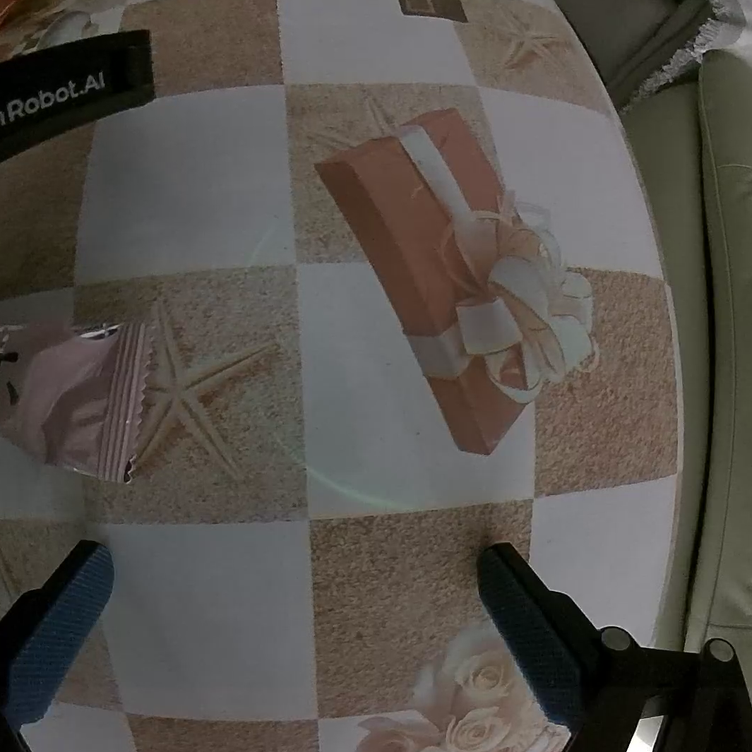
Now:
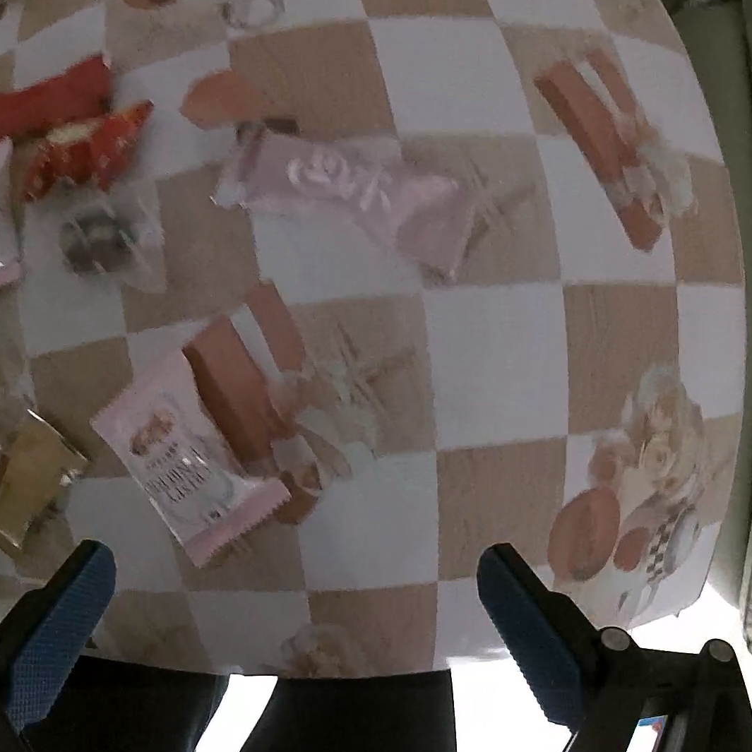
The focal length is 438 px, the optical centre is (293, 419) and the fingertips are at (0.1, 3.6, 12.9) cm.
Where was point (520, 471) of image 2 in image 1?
[245, 748]
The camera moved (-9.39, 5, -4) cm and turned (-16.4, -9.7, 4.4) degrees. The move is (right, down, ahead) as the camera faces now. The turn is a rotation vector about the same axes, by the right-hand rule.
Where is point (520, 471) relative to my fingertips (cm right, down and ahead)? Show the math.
Match in image 1: (245, 748)
Lens distortion: too large to triangulate
Estimated depth ≈ 18.6 cm
Right of the camera ≈ 10.8 cm
Down from the camera ≈ 2.5 cm
Offset = (right, down, depth) − fingertips = (10.8, 2.5, 18.6) − (0.1, 3.6, 12.9) = (10.7, -1.1, 5.7) cm
Would the fingertips close on that exact spot? no
